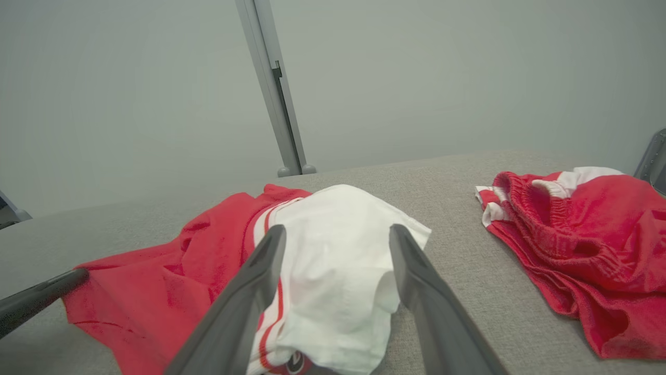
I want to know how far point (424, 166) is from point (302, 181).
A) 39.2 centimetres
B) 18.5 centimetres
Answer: B)
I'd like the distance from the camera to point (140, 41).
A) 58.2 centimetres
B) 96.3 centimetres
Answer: A)
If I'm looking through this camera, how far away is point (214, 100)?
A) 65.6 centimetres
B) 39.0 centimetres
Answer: A)
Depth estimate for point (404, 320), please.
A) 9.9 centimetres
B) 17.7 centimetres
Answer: B)
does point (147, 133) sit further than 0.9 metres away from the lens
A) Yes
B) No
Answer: B)
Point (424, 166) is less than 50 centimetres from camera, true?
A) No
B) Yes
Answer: B)
